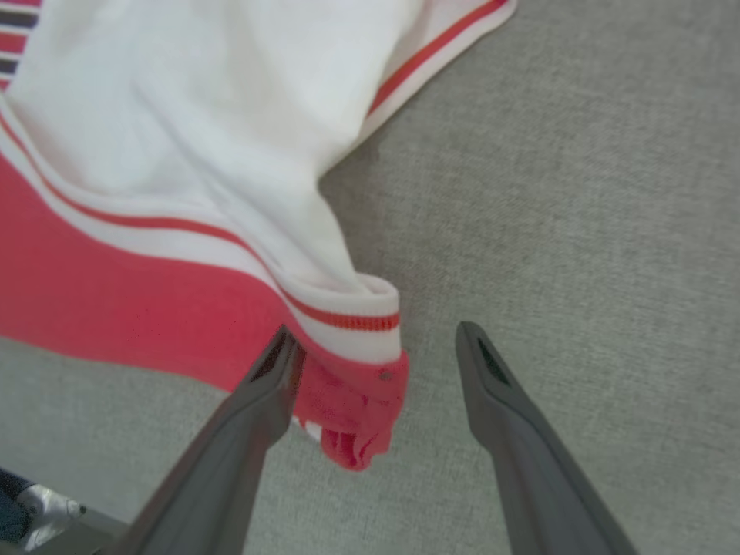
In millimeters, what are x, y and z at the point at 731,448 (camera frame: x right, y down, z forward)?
(116, 55, 113)

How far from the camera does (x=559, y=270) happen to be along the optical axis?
118mm

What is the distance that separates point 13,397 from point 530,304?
20.3cm

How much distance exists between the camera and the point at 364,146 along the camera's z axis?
12.4 centimetres

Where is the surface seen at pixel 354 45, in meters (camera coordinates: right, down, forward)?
(-0.004, -0.068, 0.109)

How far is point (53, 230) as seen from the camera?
0.126 m

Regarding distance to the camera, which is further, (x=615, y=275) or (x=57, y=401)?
(x=57, y=401)

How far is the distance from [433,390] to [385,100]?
0.312ft

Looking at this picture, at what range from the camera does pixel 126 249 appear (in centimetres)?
12.2

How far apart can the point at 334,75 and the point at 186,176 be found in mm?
53

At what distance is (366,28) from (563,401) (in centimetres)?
13.0

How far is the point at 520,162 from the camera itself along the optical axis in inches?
4.66

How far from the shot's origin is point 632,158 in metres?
0.115

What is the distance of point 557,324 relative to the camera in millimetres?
118

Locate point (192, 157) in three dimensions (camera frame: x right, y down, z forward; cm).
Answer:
(-5.1, -3.4, 11.0)

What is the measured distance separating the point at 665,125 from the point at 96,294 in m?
0.193

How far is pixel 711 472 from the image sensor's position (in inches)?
4.51

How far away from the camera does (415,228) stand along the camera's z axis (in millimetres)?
123

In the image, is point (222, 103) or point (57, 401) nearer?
point (222, 103)

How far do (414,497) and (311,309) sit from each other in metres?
0.082
